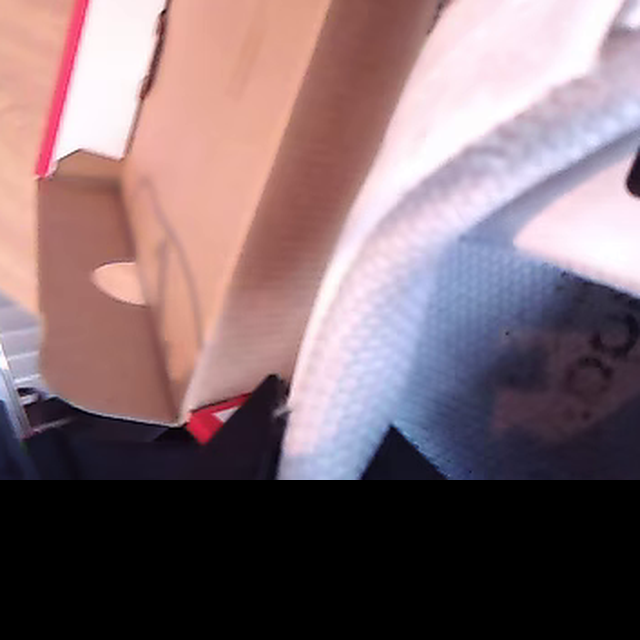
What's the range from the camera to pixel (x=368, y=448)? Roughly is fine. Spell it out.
nine centimetres
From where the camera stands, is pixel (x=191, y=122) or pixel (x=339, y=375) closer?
pixel (x=339, y=375)
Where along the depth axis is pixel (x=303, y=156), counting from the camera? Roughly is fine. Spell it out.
twenty-four centimetres
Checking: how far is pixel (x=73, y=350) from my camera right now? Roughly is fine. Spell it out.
twenty-eight centimetres
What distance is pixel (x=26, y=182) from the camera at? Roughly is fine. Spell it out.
fifty centimetres
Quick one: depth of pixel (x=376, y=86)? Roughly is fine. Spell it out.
twenty-five centimetres
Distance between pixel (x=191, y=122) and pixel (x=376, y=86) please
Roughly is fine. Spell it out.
ten centimetres
